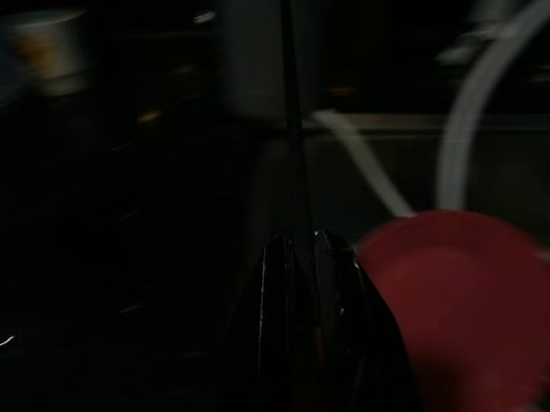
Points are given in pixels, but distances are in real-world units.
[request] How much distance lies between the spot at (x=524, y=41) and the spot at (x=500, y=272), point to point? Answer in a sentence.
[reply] The spot at (x=500, y=272) lies at a distance from the spot at (x=524, y=41) of about 19.1 cm.
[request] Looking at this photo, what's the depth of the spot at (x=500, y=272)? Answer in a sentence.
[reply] The estimated depth of the spot at (x=500, y=272) from the camera is 30.4 cm.
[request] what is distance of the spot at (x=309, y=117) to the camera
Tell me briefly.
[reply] The spot at (x=309, y=117) sits 38.7 cm from the camera.
